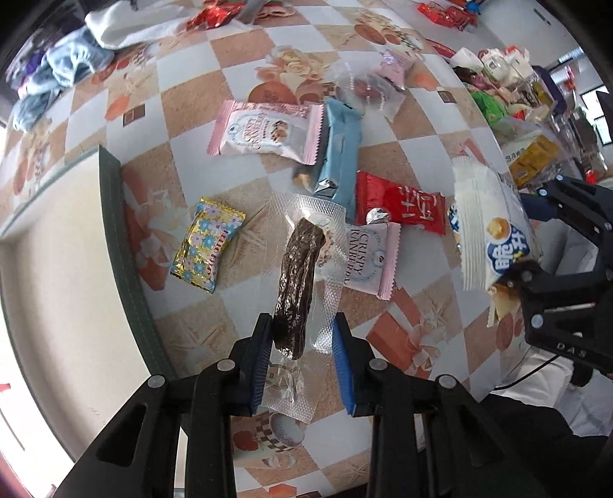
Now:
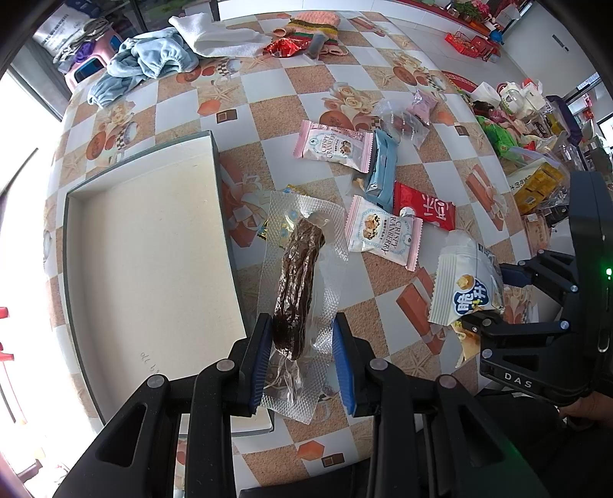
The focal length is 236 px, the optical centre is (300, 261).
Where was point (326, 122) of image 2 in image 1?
[257, 98]
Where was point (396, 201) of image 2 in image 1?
[360, 201]
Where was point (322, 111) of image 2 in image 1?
[254, 85]
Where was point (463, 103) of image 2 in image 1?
[446, 65]
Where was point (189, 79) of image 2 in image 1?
[103, 77]
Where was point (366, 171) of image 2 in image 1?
[312, 161]
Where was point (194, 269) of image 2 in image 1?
[111, 321]
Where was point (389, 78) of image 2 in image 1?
[349, 37]
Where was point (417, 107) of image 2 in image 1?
[387, 67]
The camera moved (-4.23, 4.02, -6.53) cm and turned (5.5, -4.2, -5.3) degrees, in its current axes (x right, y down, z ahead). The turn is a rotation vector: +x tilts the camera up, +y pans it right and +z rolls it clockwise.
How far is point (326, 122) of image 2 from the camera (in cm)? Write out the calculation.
In image 1: (257, 98)
Lens distortion: too large to triangulate
Depth ≈ 24.5 cm
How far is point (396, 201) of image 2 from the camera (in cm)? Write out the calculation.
In image 1: (360, 201)
Lens distortion: too large to triangulate
Depth ≈ 22.9 cm
